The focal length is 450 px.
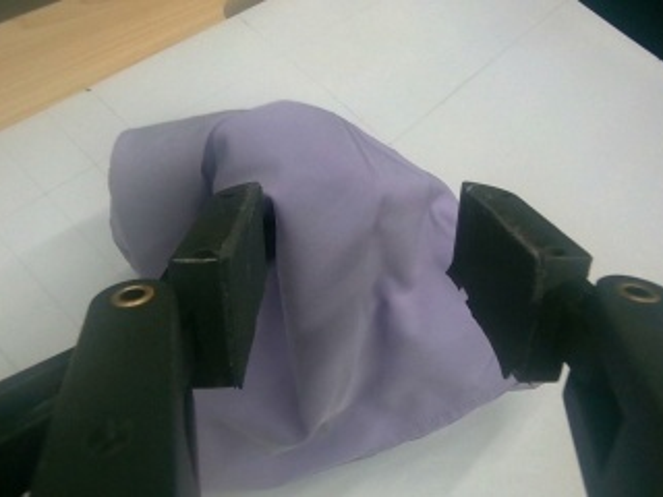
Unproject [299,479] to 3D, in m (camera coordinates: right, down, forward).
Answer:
(-0.014, 0.099, 0.191)

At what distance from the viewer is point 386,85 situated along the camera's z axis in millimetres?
323

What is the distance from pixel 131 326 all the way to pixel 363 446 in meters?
0.147

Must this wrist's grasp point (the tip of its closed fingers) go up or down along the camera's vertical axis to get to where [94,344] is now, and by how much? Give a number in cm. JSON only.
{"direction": "down", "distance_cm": 1.8}

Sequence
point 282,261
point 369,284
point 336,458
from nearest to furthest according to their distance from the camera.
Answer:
point 282,261 → point 369,284 → point 336,458

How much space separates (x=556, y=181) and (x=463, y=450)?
0.648 feet

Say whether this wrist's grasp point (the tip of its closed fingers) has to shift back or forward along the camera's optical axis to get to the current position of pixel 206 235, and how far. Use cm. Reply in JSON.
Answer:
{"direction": "back", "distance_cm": 2.4}

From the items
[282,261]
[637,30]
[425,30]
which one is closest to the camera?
[282,261]

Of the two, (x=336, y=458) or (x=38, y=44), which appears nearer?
(x=336, y=458)

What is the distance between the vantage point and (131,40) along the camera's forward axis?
319 millimetres

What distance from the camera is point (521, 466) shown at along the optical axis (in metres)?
0.222

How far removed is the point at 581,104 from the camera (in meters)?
0.354

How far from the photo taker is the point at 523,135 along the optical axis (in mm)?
327

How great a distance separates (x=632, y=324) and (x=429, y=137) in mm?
259

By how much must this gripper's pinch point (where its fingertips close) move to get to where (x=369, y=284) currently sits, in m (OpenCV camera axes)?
(0.006, 0.016, 0.034)

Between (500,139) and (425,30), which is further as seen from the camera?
(425,30)

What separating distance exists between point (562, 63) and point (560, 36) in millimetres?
36

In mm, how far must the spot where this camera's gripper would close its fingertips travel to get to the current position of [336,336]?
40

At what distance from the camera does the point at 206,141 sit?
0.110 m

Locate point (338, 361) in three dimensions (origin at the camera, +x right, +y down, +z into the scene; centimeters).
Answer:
(0.2, 3.5, 13.9)

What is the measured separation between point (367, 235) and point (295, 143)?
32 mm

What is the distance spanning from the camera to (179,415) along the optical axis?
0.180 feet

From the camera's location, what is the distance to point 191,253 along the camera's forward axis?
0.078 meters

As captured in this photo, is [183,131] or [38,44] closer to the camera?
[183,131]

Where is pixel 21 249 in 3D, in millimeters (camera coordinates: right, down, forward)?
(-155, 1, 226)

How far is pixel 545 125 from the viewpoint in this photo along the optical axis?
0.336 meters

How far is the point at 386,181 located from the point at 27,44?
0.309 metres
